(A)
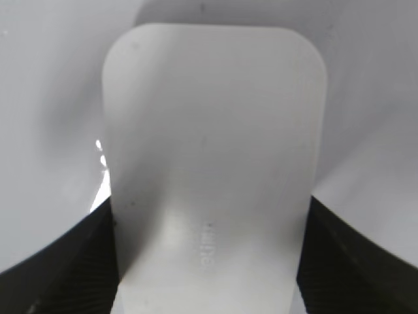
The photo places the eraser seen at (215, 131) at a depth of 0.091 meters.
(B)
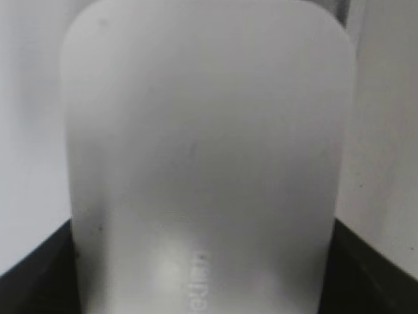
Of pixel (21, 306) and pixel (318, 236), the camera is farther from pixel (318, 236).
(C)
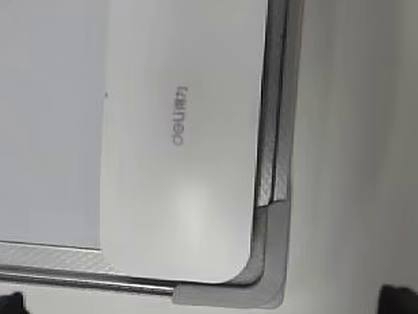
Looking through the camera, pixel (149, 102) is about 0.286 meters away.
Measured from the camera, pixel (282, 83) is 0.293 meters away.
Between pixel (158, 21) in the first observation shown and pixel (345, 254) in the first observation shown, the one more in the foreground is pixel (345, 254) in the first observation shown.
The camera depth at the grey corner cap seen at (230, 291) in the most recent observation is 0.290 meters.
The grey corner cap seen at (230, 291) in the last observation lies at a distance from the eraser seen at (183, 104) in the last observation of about 0.084 meters.
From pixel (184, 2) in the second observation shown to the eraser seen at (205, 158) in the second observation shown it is 0.032 meters.
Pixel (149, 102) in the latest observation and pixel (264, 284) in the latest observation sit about 0.094 meters from each other.
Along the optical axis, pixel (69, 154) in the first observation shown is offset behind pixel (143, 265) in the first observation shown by 0.043 meters.
